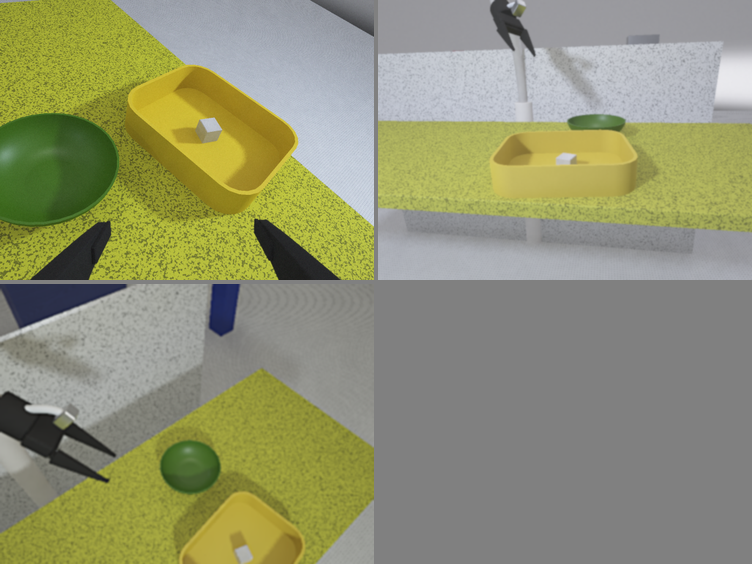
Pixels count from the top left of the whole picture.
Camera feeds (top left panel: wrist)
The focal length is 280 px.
In this image, the cube sits on the gripper's right.
For the fingers to line up with the bin, the hand should shift 0.076 metres to the right.
The left/right gap between the gripper fingers and the bowl measures 0.180 metres to the left.
In the gripper's forward direction, the gap from the tips to the bin measures 0.358 metres.
Looking down the gripper's axis, the fingertips are behind the bowl by 0.266 metres.
